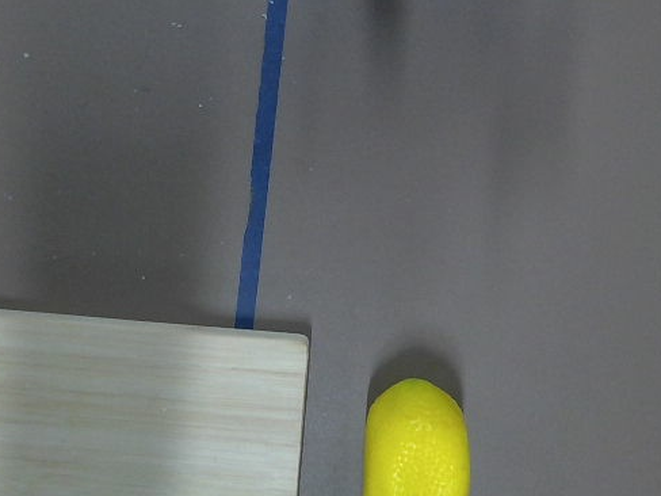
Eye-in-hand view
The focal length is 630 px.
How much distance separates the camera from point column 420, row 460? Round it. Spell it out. twelve inches
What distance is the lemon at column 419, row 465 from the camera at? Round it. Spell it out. twelve inches
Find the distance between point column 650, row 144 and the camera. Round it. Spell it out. thirteen inches
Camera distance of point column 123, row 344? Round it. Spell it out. thirteen inches
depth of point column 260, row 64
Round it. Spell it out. thirteen inches
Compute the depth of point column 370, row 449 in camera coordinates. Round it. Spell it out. twelve inches
